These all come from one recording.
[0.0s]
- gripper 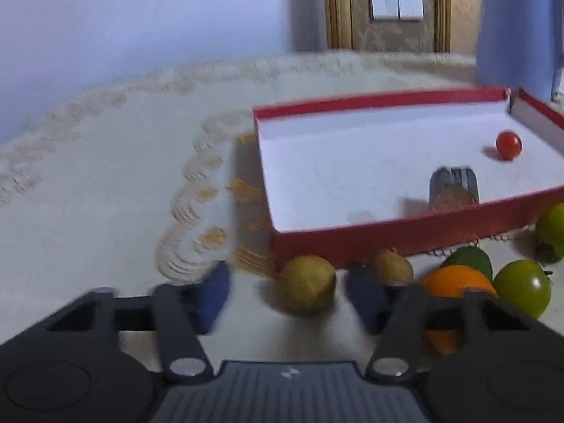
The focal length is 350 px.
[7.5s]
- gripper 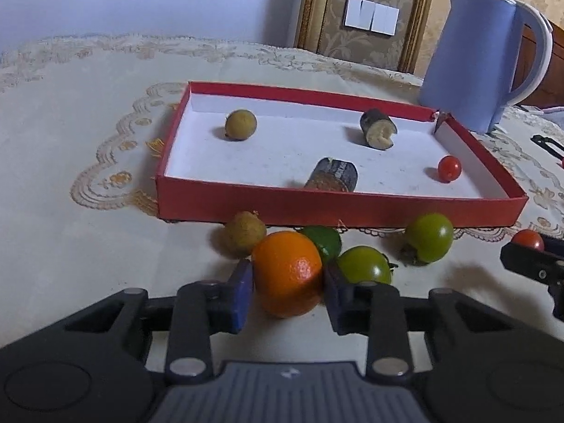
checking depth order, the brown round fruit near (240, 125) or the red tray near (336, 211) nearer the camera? the red tray
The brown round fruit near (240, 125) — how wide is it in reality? 3.0 cm
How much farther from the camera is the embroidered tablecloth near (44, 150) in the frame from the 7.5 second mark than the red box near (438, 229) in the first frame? 7.6 cm
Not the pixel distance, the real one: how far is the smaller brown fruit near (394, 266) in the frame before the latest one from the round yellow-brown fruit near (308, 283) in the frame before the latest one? 4.4 cm
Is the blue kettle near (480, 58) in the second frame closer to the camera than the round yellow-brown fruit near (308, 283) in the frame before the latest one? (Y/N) N
